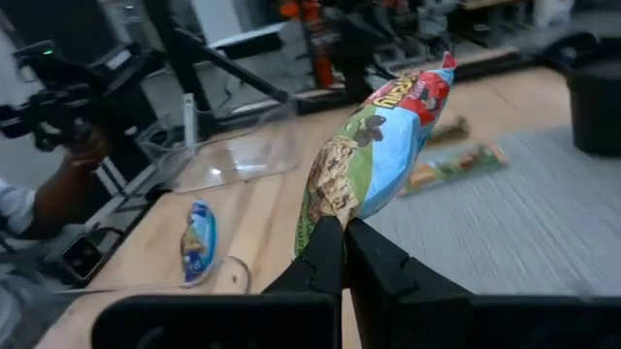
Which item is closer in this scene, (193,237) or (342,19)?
(193,237)

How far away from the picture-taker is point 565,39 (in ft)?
1.910

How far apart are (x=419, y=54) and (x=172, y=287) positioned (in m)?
2.103

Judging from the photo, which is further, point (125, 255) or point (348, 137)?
point (125, 255)

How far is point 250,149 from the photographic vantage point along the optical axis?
0.488 meters

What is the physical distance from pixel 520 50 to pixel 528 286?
59.2 centimetres

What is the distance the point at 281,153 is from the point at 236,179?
0.091 meters

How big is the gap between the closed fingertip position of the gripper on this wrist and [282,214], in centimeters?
30.6

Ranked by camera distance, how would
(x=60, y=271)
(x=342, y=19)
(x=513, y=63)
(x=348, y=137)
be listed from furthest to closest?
(x=513, y=63), (x=342, y=19), (x=60, y=271), (x=348, y=137)

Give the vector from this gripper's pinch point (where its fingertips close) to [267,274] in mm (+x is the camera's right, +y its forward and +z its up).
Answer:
(-57, 218, -85)

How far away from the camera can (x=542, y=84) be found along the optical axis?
540 mm

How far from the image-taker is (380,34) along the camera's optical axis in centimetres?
49.1

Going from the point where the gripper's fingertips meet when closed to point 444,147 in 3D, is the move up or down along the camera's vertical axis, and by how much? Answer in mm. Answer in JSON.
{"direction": "up", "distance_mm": 58}

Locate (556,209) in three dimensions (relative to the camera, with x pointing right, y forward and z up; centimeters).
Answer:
(23.9, 30.4, -3.4)

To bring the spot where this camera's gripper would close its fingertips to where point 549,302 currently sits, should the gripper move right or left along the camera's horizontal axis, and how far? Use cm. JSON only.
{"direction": "right", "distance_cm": 1.6}

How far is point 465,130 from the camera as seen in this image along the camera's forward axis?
455 millimetres

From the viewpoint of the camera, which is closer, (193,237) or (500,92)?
(193,237)

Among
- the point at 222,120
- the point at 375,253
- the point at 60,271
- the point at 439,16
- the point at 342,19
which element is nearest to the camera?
the point at 375,253

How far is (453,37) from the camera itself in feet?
6.655

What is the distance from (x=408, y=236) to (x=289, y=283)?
11.22 inches

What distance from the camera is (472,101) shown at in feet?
1.811

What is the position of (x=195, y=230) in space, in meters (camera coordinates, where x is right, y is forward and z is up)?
(-0.141, 0.378, -0.066)

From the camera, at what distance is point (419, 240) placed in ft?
1.034

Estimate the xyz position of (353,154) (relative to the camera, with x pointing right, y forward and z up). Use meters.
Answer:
(0.015, 0.115, 0.008)

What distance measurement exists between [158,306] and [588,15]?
3.919 meters

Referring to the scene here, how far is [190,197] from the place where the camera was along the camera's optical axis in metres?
0.514

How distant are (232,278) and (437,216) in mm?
230
